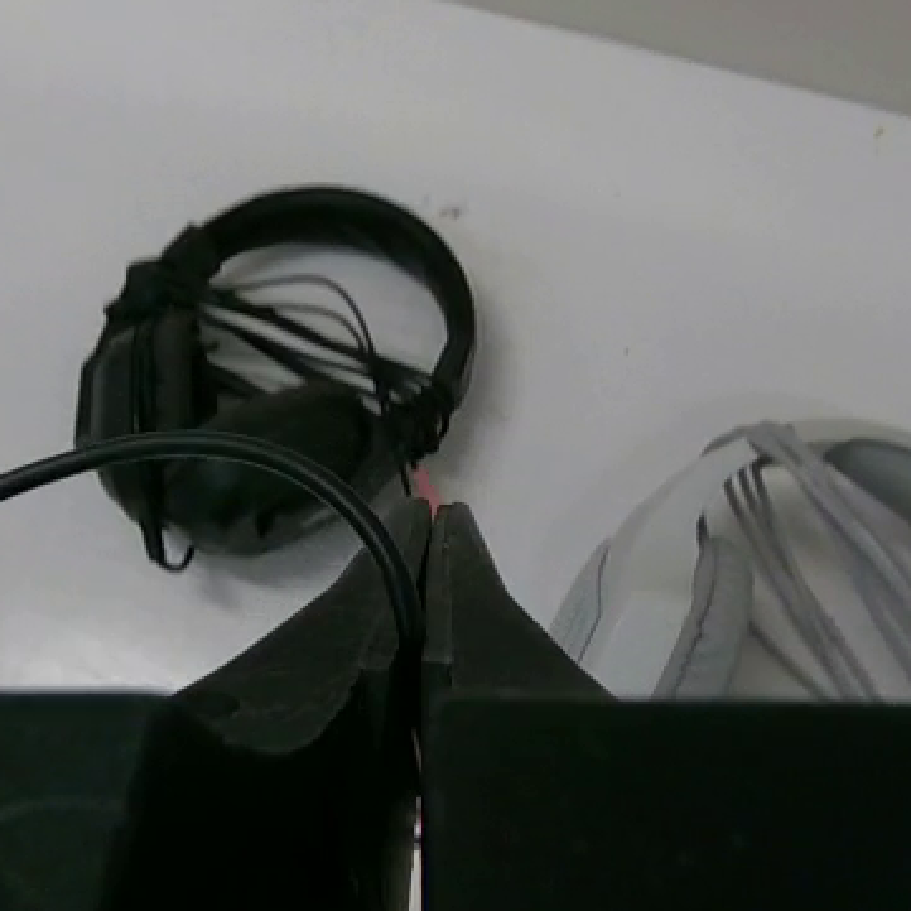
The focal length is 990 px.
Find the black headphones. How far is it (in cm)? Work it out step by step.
Pixel: (367, 415)
Opposite edges: (117, 300), (470, 362)
Span in the image = √((470 − 117)² + (362 − 300)²) = 358 px
Actual span ≈ 16.1 cm
Depth = focal length × actual span ÷ span in the image = 990 × 16.1 ÷ 358 = 44.5 cm
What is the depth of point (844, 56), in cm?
51.1
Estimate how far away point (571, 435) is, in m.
0.451
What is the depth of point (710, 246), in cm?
49.5
